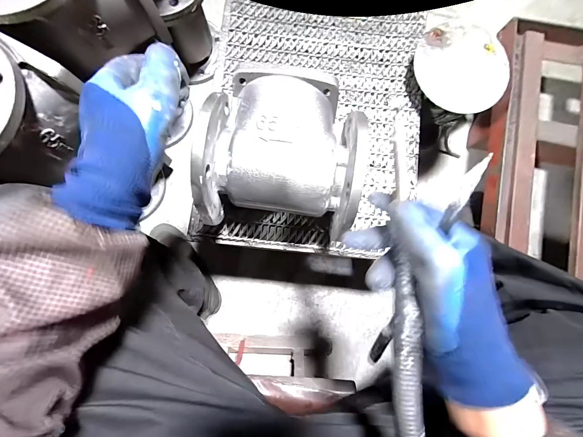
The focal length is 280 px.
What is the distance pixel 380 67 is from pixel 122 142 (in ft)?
1.621

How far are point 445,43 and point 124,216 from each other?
0.569 meters

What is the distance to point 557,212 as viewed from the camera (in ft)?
2.137

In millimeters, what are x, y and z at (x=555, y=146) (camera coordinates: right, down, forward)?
(649, -178, 678)

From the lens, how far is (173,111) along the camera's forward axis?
216mm

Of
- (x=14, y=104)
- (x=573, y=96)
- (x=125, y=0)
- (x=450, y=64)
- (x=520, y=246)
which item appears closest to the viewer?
(x=14, y=104)

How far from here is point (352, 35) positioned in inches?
20.83

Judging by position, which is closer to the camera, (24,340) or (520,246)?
(24,340)

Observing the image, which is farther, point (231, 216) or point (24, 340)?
point (231, 216)

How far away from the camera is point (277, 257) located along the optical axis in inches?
26.61

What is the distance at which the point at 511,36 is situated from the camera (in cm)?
59.2

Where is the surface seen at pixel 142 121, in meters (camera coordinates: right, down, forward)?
(-0.108, -0.070, 0.199)

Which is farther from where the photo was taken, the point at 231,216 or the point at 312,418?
the point at 231,216

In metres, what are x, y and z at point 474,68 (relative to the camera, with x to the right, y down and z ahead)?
(0.319, -0.262, 0.481)

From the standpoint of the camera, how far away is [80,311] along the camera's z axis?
0.186 metres

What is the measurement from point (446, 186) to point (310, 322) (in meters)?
0.481

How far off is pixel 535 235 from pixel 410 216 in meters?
0.741

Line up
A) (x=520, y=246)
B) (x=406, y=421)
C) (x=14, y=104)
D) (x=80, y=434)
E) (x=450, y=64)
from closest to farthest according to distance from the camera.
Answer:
(x=406, y=421)
(x=80, y=434)
(x=14, y=104)
(x=450, y=64)
(x=520, y=246)

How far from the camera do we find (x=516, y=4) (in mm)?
747

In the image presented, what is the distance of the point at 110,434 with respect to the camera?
255 millimetres

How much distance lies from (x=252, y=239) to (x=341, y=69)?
36.1cm

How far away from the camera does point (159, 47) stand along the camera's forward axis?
0.743 ft

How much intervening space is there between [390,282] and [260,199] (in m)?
0.196
